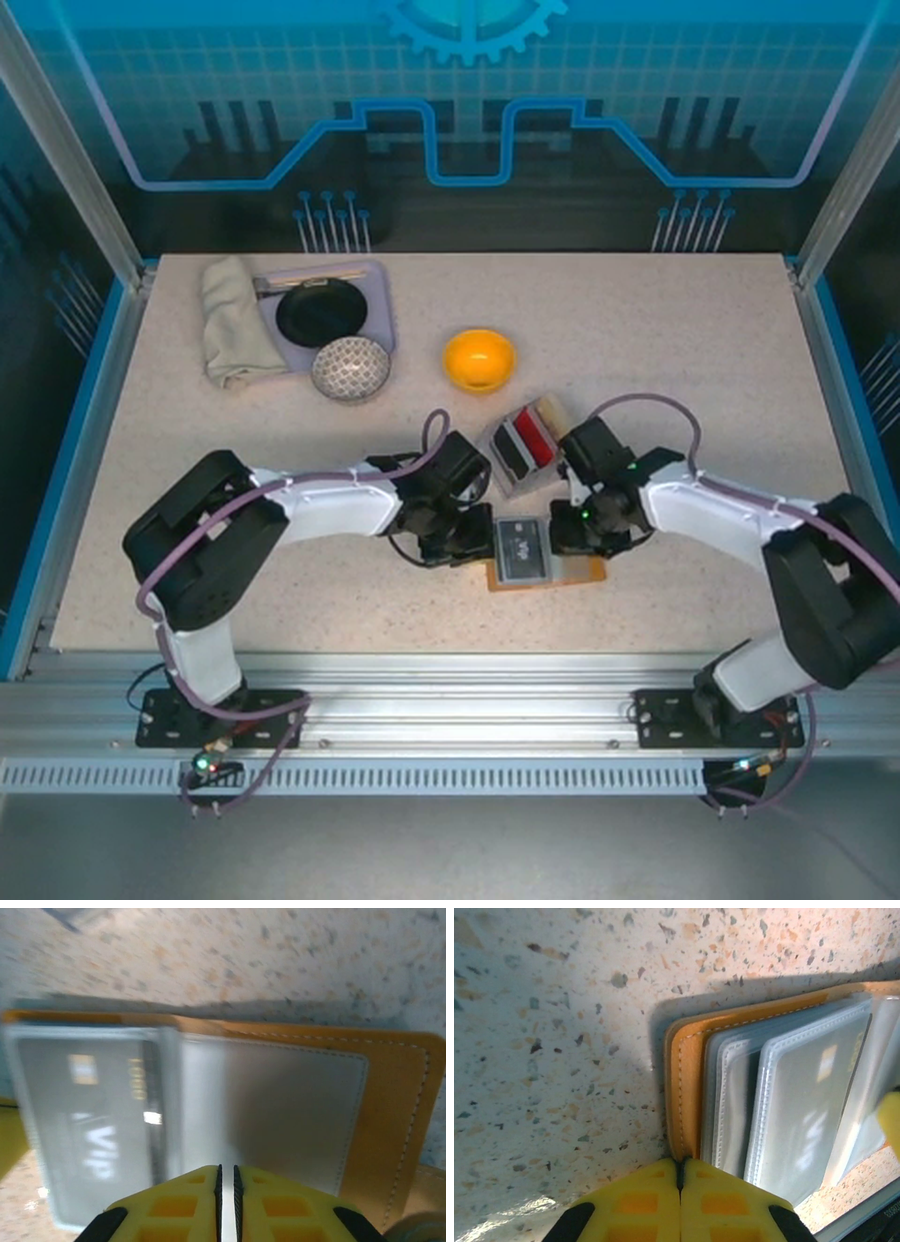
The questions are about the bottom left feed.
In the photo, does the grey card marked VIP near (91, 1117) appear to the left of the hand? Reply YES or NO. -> YES
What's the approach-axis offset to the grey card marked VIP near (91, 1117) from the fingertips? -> 1.9 cm
